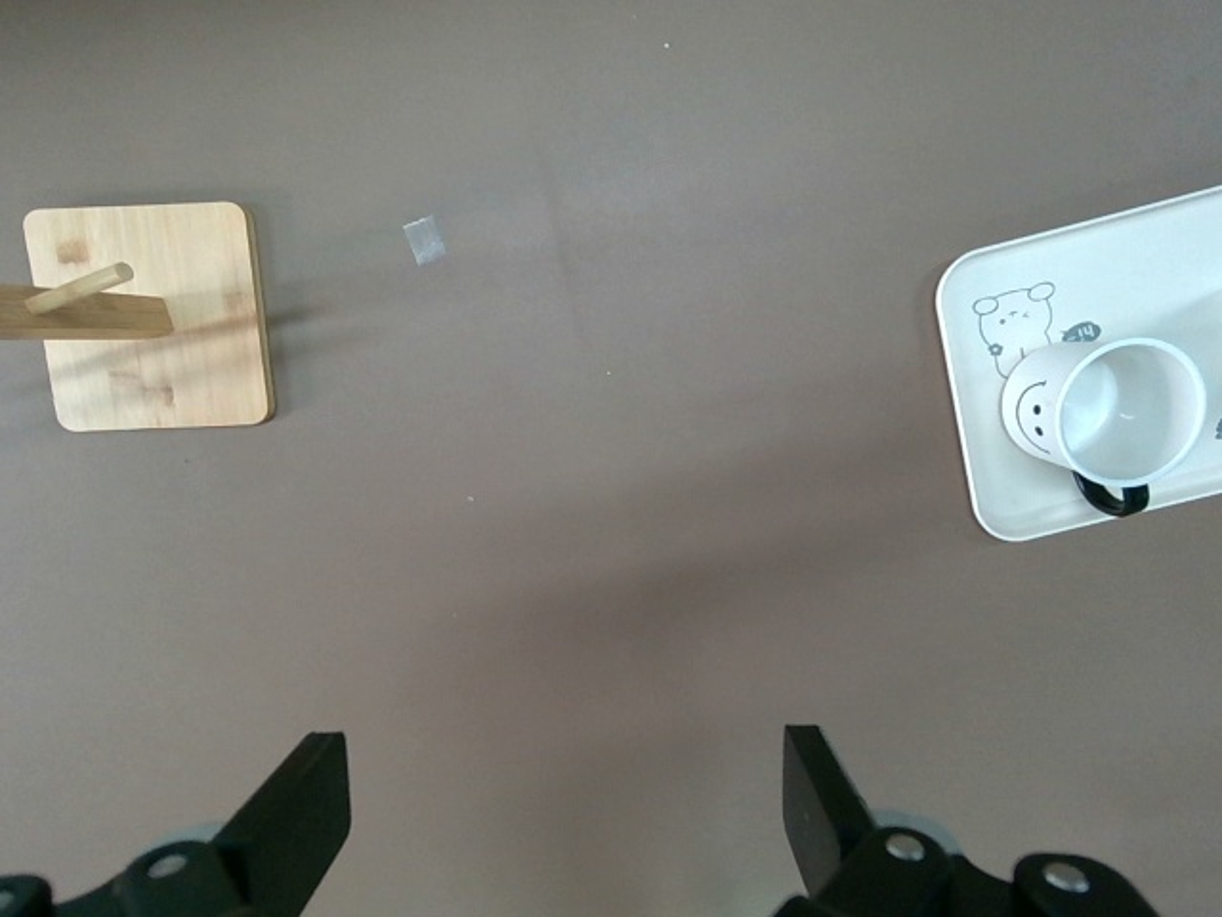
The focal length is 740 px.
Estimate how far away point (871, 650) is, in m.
0.581
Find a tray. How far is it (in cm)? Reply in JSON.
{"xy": [1135, 272], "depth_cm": 52.6}
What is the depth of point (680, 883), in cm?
61.9
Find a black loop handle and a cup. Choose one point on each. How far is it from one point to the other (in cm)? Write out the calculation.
Black loop handle: at (1138, 505), depth ≈ 49.1 cm
Cup: at (1110, 411), depth ≈ 53.7 cm
Difference across the image ≈ 6.7 cm
Depth difference = 53.7 - 49.1 = 4.6 cm
Straight-line distance = √(difference across the image² + depth difference²) = √(6.7² + 4.6²) = 8.1 cm
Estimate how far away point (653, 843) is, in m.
0.613
